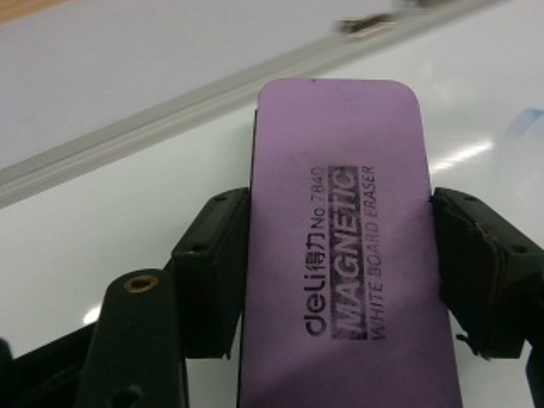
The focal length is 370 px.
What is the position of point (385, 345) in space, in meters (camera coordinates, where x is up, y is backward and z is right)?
(-0.030, -0.076, 0.024)

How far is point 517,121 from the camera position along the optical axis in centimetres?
13.3

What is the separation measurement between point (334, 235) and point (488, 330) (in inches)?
1.47

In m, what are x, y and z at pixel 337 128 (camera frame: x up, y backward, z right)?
(0.021, -0.099, 0.018)

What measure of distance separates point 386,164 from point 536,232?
6.6 centimetres

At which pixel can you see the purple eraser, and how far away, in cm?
(340,247), 8.6 cm

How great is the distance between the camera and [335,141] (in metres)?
0.10

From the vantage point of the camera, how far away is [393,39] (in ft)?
0.51

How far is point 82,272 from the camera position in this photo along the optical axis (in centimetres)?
14.1

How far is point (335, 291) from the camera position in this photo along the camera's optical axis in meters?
0.08

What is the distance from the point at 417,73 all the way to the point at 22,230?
0.557 ft

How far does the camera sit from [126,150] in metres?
0.16

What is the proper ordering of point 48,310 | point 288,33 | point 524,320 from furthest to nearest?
point 288,33 → point 48,310 → point 524,320

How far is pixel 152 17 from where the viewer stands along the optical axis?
202mm

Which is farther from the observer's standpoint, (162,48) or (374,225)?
(162,48)

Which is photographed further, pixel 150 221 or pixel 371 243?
pixel 150 221

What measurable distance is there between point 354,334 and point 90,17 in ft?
0.72

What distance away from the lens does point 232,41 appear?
0.18 metres
